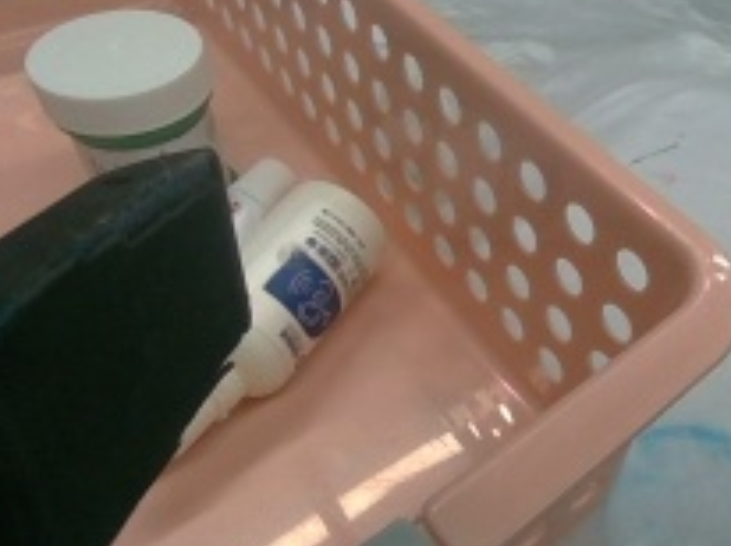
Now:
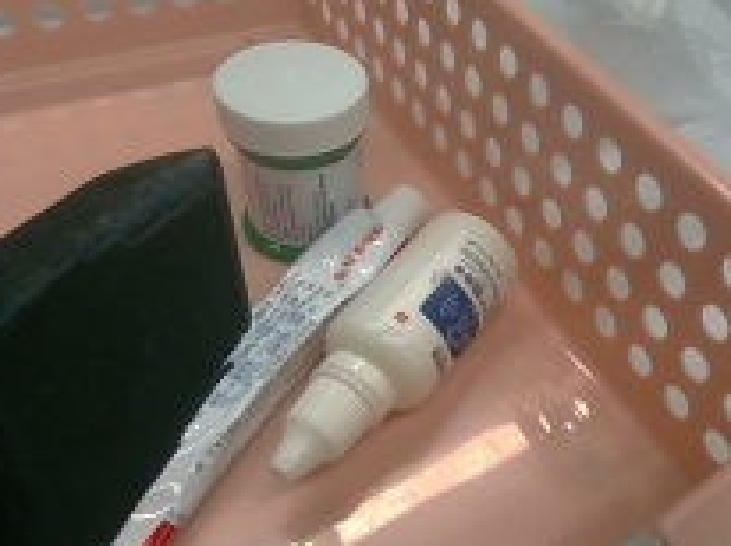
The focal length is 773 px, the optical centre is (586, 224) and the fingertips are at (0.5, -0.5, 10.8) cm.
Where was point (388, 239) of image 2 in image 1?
[247, 215]
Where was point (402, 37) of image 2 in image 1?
[258, 1]
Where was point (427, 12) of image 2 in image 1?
out of view
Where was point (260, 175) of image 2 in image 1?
[96, 158]
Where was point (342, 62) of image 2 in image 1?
[177, 30]
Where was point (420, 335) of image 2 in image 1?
[264, 314]
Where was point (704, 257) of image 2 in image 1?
[548, 207]
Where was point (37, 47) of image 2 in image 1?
out of view
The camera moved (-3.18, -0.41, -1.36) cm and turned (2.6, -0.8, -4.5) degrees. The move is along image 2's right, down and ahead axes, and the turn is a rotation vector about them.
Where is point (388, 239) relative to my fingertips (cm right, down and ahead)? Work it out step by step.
In image 1: (247, 215)
Lens distortion: small
With the camera's turn undone = (247, 215) rotated by (-2.6, 0.8, 4.5) degrees = (260, 224)
Disparity in x = 260 - 388 = -128 px
Pixels from centre = 260 - 586 = -326 px
Depth = (focal length * move right - pixels from centre * move ahead) / disparity = (773 * (-3.18) - (-326) * (-1.36)) / (-128) = (-2458.14 - 443.36) / (-128) = -2901.5 / (-128) = 22.7 cm
Right of the camera = (x - centre x) * depth / focal length = (388 - 586) * 22.7 / 773 = -5.8 cm
Down from the camera = (y - centre y) * depth / focal length = (239 - 224) * 22.7 / 773 = 0.4 cm
Offset = (right, down, depth) - fingertips = (-5.8, 0.4, 22.7) - (0.5, -0.5, 10.8) = (-6.3, 0.9, 11.9) cm
Between the fingers? no
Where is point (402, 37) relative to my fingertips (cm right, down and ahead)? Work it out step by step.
In image 1: (258, 1)
Lens distortion: small
With the camera's turn undone = (258, 1) rotated by (-2.6, 0.8, 4.5) degrees = (291, 16)
Disparity in x = 291 - 402 = -111 px
Pixels from centre = 291 - 586 = -295 px
Depth = (focal length * move right - pixels from centre * move ahead) / disparity = (773 * (-3.18) - (-295) * (-1.36)) / (-111) = (-2458.14 - 401.2) / (-111) = -2859.34 / (-111) = 25.8 cm
Right of the camera = (x - centre x) * depth / focal length = (402 - 586) * 25.8 / 773 = -6.1 cm
Down from the camera = (y - centre y) * depth / focal length = (37 - 224) * 25.8 / 773 = -6.2 cm
Offset = (right, down, depth) - fingertips = (-6.1, -6.2, 25.8) - (0.5, -0.5, 10.8) = (-6.6, -5.7, 15.0) cm
Between the fingers? no
